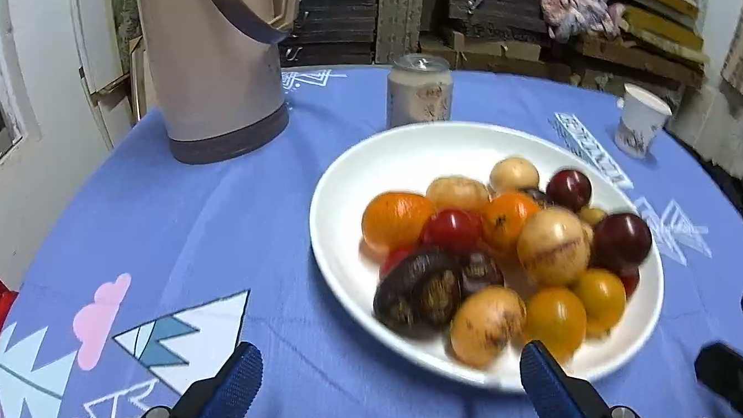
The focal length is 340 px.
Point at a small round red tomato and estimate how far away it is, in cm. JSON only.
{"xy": [453, 229], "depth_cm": 17.8}
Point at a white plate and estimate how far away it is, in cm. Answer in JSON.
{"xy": [401, 158], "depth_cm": 29.1}
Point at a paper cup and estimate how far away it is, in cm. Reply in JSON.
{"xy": [645, 113], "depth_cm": 32.3}
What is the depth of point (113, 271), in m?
0.218
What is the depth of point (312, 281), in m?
0.222
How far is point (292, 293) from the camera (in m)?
0.215
